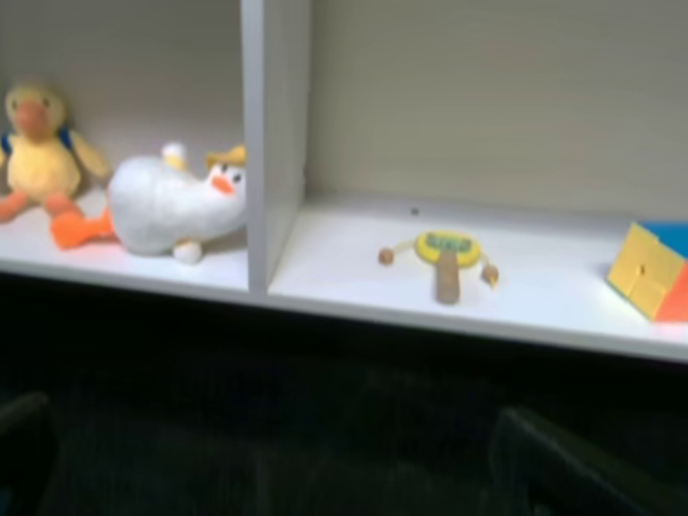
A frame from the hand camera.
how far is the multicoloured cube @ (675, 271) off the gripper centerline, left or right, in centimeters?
right by 24.7
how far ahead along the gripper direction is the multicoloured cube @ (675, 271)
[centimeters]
18.9
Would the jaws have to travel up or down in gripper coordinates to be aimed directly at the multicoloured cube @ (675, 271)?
down
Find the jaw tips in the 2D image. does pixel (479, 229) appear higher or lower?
higher
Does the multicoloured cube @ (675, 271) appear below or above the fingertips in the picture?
above
